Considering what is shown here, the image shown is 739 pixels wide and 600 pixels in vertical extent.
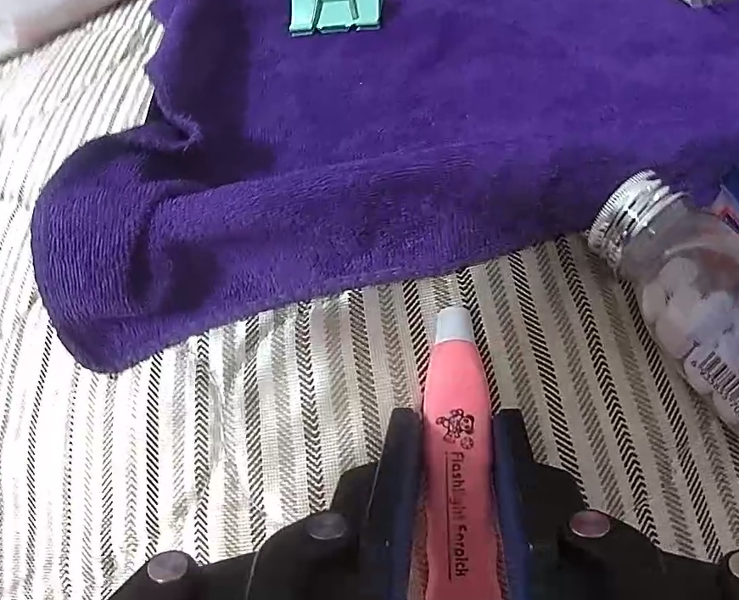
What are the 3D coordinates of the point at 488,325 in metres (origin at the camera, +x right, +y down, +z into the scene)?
(0.033, 0.007, 0.141)

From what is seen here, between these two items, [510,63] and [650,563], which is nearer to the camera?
[650,563]

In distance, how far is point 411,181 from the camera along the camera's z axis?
126 millimetres

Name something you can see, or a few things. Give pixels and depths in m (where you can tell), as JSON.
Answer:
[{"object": "pink flashlight earpick", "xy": [456, 484], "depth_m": 0.108}, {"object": "purple towel", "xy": [503, 111], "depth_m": 0.178}, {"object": "clear pill bottle", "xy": [724, 314]}]

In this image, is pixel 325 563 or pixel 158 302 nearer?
pixel 325 563

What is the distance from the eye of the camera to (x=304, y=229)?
0.438 ft

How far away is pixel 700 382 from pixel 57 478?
0.614 feet

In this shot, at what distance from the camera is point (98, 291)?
0.412ft

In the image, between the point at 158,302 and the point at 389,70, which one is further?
the point at 389,70

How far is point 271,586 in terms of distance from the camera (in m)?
0.065

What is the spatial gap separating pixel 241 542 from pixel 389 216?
0.302 feet

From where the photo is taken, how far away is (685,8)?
21.3 centimetres

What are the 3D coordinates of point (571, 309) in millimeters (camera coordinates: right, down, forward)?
(57, 3, 140)

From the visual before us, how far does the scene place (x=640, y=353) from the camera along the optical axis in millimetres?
130

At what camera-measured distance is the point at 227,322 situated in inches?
5.97

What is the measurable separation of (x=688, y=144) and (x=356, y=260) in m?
0.100

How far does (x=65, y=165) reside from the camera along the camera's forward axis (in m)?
0.122

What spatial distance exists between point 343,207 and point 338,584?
0.088 metres
